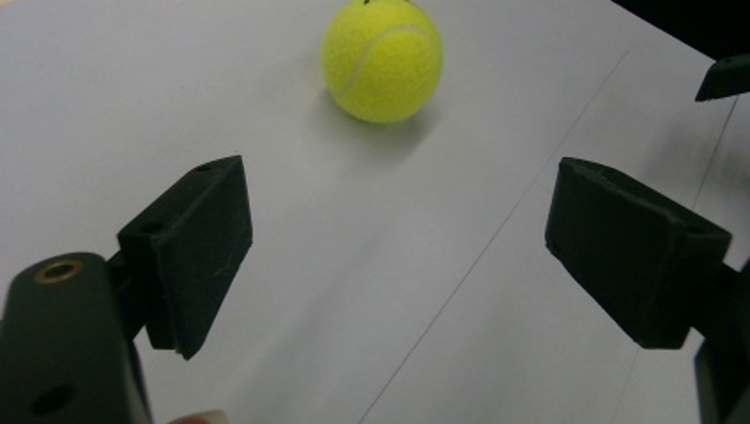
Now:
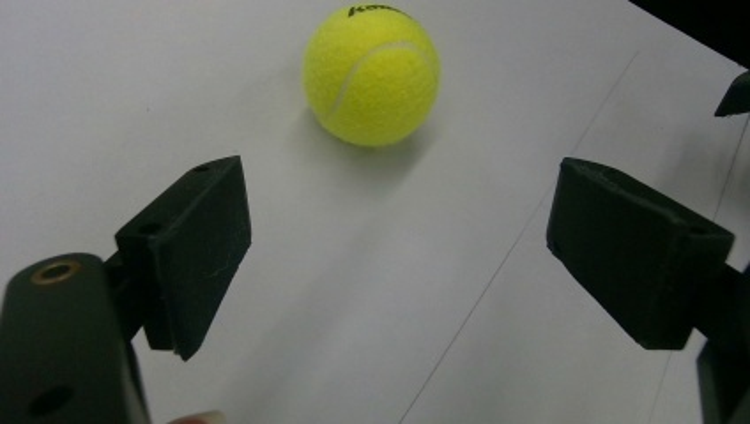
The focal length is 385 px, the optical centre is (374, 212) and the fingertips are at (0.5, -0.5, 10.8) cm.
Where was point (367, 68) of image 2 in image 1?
[380, 48]
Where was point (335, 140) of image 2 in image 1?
[348, 117]
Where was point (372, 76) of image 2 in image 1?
[384, 55]
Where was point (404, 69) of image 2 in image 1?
[412, 50]
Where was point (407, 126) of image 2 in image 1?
[414, 102]
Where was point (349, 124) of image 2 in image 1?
[362, 99]
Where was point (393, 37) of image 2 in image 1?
[403, 22]
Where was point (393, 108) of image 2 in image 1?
[402, 84]
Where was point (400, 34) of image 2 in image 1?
[409, 19]
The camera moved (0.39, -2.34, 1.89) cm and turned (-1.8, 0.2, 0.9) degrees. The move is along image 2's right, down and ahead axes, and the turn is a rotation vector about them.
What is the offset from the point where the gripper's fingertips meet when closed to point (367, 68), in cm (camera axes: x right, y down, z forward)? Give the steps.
Same point in image 1: (380, 48)
Lens distortion: small
Corrected for the turn = (380, 48) rotated by (1.8, -0.2, -0.9) degrees = (376, 33)
Disparity in y = 33 - 68 = -35 px
Pixels from centre = 33 - 212 = -179 px
Depth = (focal length * move down - pixels from centre * move ahead) / disparity = (385 * (-2.34) - (-179) * 1.89) / (-35) = (-900.9 - (-338.31)) / (-35) = -562.59 / (-35) = 16.1 cm
Right of the camera = (x - centre x) * depth / focal length = (367 - 374) * 16.1 / 385 = -0.3 cm
Down from the camera = (y - centre y) * depth / focal length = (68 - 212) * 16.1 / 385 = -6.0 cm
From the fingertips = (right, down, depth) - fingertips = (-0.3, -6.0, 16.1) - (0.5, -0.5, 10.8) = (-0.8, -5.5, 5.3) cm
Between the fingers? no
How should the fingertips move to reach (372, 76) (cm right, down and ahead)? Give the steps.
Same point in image 1: (384, 55)
Lens distortion: small
Corrected for the turn = (384, 55) rotated by (1.8, -0.2, -0.9) degrees = (380, 41)
Disparity in y = 41 - 76 = -35 px
Pixels from centre = 41 - 212 = -171 px
Depth = (focal length * move down - pixels from centre * move ahead) / disparity = (385 * (-2.34) - (-171) * 1.89) / (-35) = (-900.9 - (-323.19)) / (-35) = -577.71 / (-35) = 16.5 cm
Right of the camera = (x - centre x) * depth / focal length = (372 - 374) * 16.5 / 385 = -0.1 cm
Down from the camera = (y - centre y) * depth / focal length = (76 - 212) * 16.5 / 385 = -5.8 cm
From the fingertips = (right, down, depth) - fingertips = (-0.1, -5.8, 16.5) - (0.5, -0.5, 10.8) = (-0.6, -5.3, 5.7) cm
Between the fingers? no
